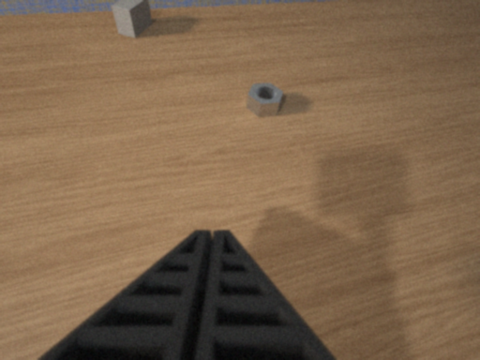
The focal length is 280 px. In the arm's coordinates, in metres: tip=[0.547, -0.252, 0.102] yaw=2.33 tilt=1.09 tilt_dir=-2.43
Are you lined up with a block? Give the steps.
Block: pixel (132, 17)
Spot straight below the gripper: (212, 304)
Offset right in the picture ≈ -0.112 m
Offset up in the picture ≈ 0.315 m
Picture right, in the arm's axes = (cos(yaw), sin(yaw)) = (cos(2.33), sin(2.33)) = (-0.688, 0.725)
Picture up, in the arm's axes = (-sin(yaw), cos(yaw)) = (-0.725, -0.688)
Move = offset right × picture right + offset up × picture up = -0.112 × (-0.688, 0.725) + 0.315 × (-0.725, -0.688) = (-0.151, -0.298) m
Goal = tip + move = (0.547, -0.252) + (-0.151, -0.298) = (0.396, -0.550) m
Distance to move = √((-0.151)² + (-0.298)²) = 0.334 m
Lined up (within 0.02 m)? 0.334 ≥ 0.02, so no
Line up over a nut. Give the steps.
Nut: pixel (264, 105)
Spot straight below the gripper: (212, 304)
Offset right in the picture ≈ 0.041 m
Offset up in the picture ≈ 0.177 m
Picture right, in the arm's axes = (cos(yaw), sin(yaw)) = (cos(2.33), sin(2.33)) = (-0.688, 0.725)
Picture up, in the arm's axes = (-sin(yaw), cos(yaw)) = (-0.725, -0.688)
Move = offset right × picture right + offset up × picture up = 0.041 × (-0.688, 0.725) + 0.177 × (-0.725, -0.688) = (-0.157, -0.092) m
Goal = tip + move = (0.547, -0.252) + (-0.157, -0.092) = (0.390, -0.344) m
Distance to move = √((-0.157)² + (-0.092)²) = 0.182 m
Lined up to begin with (within 0.02 m)? 0.182 ≥ 0.02, so no
